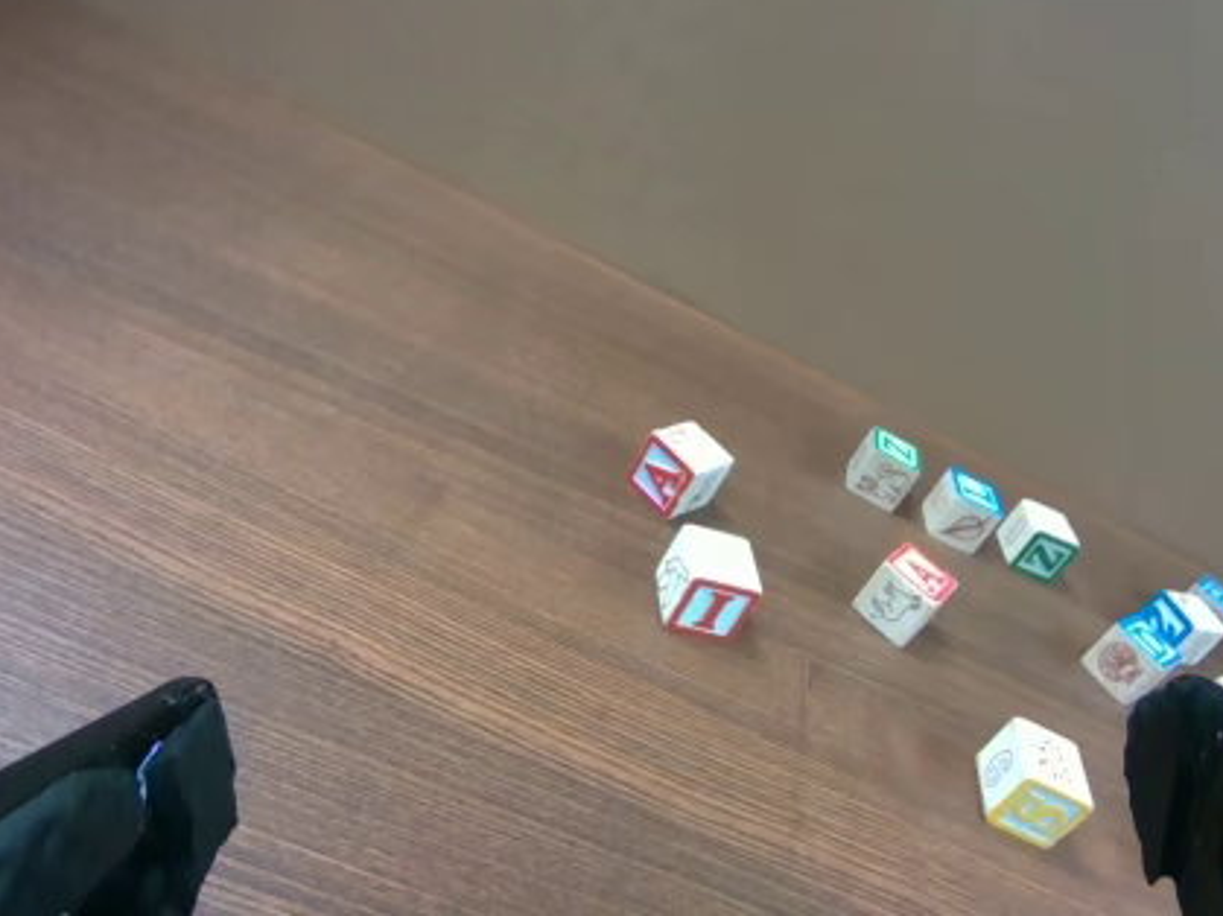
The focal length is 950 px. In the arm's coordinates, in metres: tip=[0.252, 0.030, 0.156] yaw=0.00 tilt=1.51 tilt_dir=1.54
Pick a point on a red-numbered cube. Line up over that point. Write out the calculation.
Red-numbered cube: pixel (704, 570)
Where the gripper would land: below the image
Gap right in the image ~ 0.071 m
Gap up in the image ~ 0.209 m
Image right, in the arm's axes = (cos(yaw), sin(yaw)) = (cos(0.00), sin(0.00)) = (1.000, 0.000)
Image up, in the arm's axes = (-sin(yaw), cos(yaw)) = (0.000, 1.000)
Move = gap right * image right + gap up * image up = 0.071 * (1.000, 0.000) + 0.209 * (0.000, 1.000) = (0.071, 0.209) m
Target = tip + move = (0.252, 0.030) + (0.071, 0.209) = (0.323, 0.239) m
Distance to move = sqrt(0.071**2 + 0.209**2) = 0.221 m
Lined up before moving (within 0.02 m)? 0.221 >= 0.02, so no
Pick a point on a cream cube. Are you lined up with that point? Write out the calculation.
Cream cube: pixel (1034, 786)
Where the gripper would land: below the image
Gap right in the image ~ 0.208 m
Gap up in the image ~ 0.163 m
Image right, in the arm's axes = (cos(yaw), sin(yaw)) = (cos(0.00), sin(0.00)) = (1.000, 0.000)
Image up, in the arm's axes = (-sin(yaw), cos(yaw)) = (0.000, 1.000)
Move = gap right * image right + gap up * image up = 0.208 * (1.000, 0.000) + 0.163 * (0.000, 1.000) = (0.208, 0.163) m
Target = tip + move = (0.252, 0.030) + (0.208, 0.163) = (0.460, 0.193) m
Distance to move = sqrt(0.208**2 + 0.163**2) = 0.264 m
Lined up (within 0.02 m)? 0.264 >= 0.02, so no
